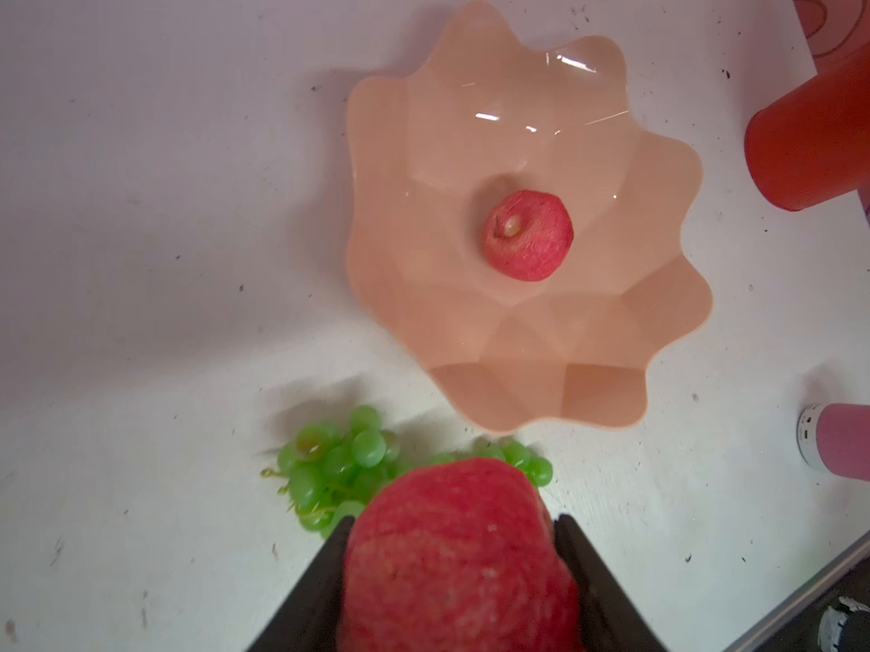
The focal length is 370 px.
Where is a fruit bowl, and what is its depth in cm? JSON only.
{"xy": [594, 371], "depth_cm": 26.3}
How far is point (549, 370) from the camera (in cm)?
26.9
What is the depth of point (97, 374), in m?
0.214
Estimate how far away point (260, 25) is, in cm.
26.3
